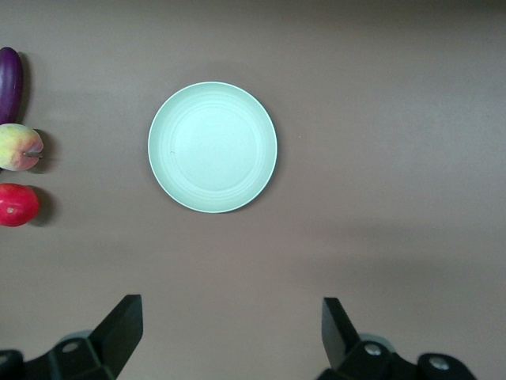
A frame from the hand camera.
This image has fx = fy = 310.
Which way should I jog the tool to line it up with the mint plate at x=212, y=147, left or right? Should be left.
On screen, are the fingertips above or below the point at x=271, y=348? The fingertips appear above the point at x=271, y=348 in the image.
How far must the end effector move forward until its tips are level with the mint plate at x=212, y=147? 39.8 cm forward.
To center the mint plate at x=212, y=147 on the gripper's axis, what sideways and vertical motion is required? It's 6.2 cm left and 9.2 cm up.
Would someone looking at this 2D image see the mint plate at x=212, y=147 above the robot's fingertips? Yes.
